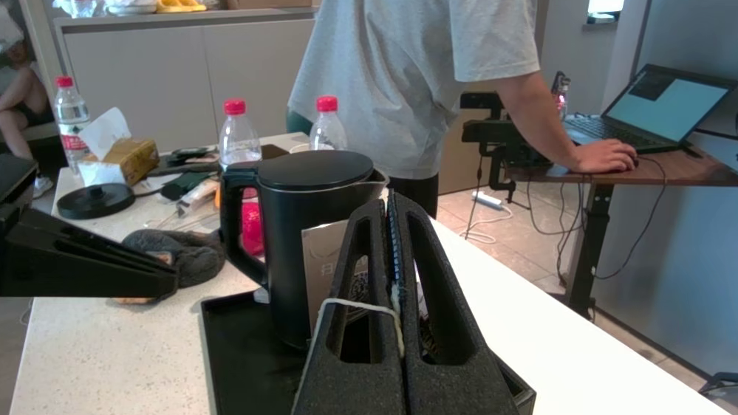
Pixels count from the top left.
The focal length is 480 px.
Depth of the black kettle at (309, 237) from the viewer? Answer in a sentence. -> The distance from the camera to the black kettle at (309, 237) comes out to 0.42 m.
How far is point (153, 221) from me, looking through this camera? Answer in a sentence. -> In camera coordinates, point (153, 221) has a depth of 0.81 m.
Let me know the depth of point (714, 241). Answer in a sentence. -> In this image, the depth of point (714, 241) is roughly 1.37 m.
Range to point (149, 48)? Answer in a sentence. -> From where the picture was taken, point (149, 48) is about 1.94 m away.
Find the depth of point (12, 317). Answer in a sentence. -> From where the picture was taken, point (12, 317) is about 1.98 m away.
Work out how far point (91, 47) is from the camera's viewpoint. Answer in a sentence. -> Measured from the camera, point (91, 47) is 1.84 m away.
